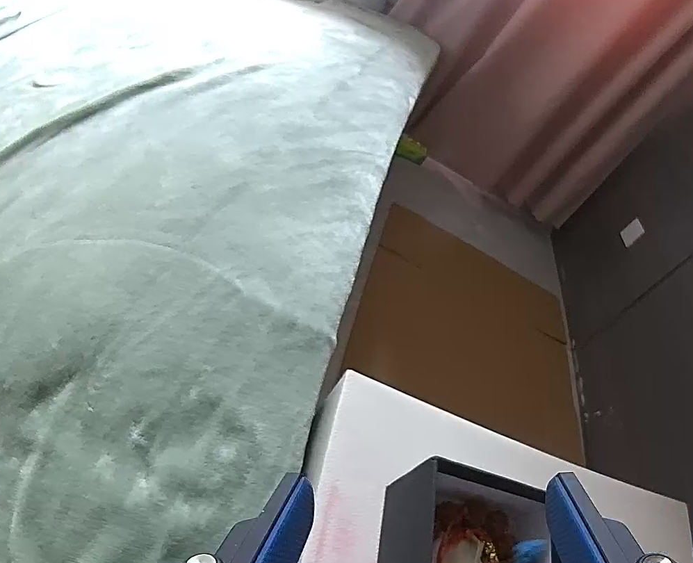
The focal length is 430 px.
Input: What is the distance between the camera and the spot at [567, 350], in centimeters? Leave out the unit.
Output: 117.4
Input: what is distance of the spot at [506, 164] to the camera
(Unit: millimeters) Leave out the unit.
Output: 1453
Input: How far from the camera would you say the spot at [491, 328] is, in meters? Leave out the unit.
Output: 1.090
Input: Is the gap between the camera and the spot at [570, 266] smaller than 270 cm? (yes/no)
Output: yes
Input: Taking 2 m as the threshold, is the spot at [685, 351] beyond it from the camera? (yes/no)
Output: no
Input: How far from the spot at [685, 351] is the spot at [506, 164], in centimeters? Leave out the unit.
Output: 92.9
